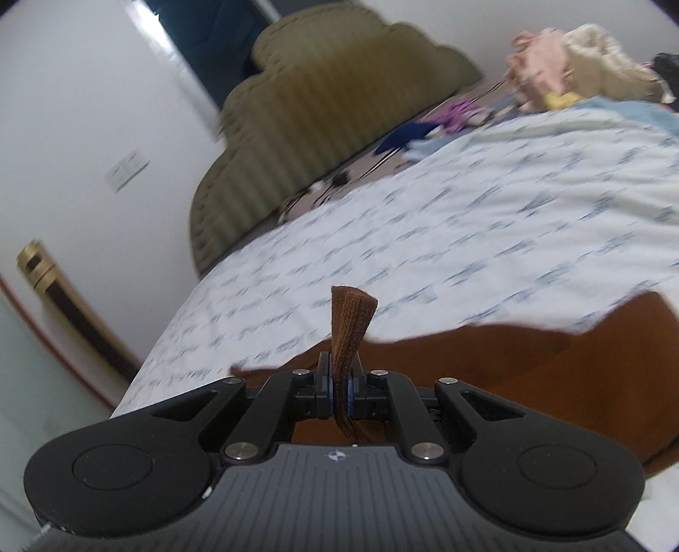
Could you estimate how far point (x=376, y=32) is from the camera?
1.283 m

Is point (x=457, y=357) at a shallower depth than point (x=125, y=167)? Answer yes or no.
yes

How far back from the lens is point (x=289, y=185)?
1.259 m

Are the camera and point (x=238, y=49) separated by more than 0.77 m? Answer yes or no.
yes

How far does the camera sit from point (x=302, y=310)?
0.419 m

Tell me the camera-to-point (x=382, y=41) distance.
1.311 m

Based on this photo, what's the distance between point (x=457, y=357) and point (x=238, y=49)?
1.547 m

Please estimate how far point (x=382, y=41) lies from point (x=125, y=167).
1.401 m

